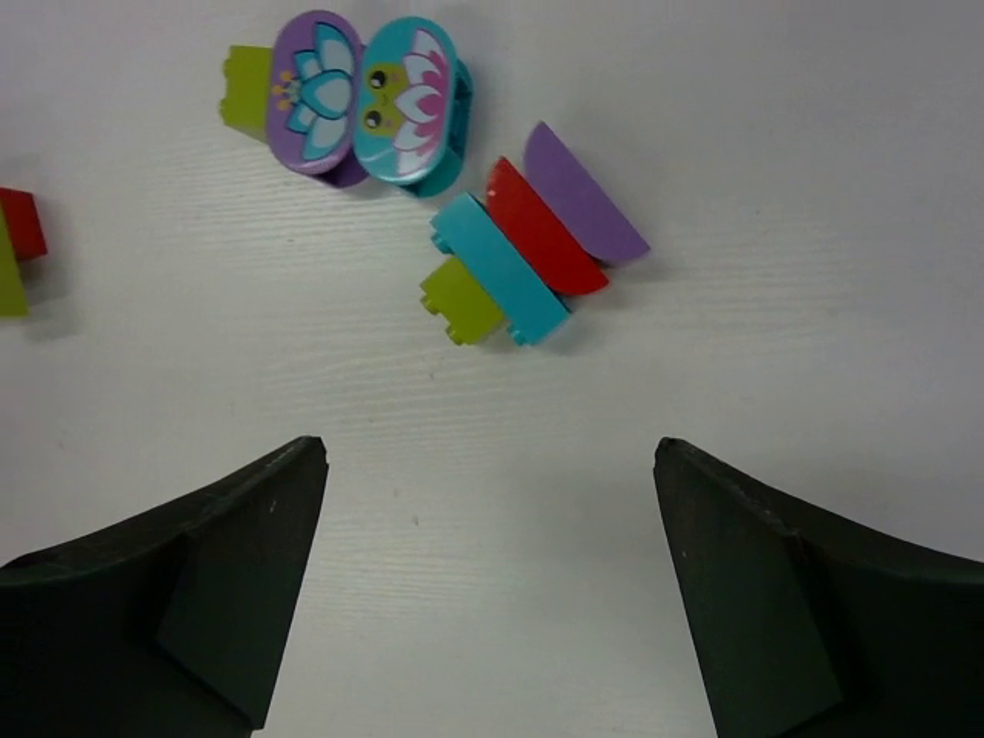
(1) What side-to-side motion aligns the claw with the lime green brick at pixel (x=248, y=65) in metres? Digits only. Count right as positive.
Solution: -0.097
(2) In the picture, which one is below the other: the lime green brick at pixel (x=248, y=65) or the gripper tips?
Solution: the gripper tips
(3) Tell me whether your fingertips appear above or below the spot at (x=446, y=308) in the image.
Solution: below
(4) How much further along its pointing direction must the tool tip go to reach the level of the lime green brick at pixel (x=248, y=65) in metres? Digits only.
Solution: 0.166
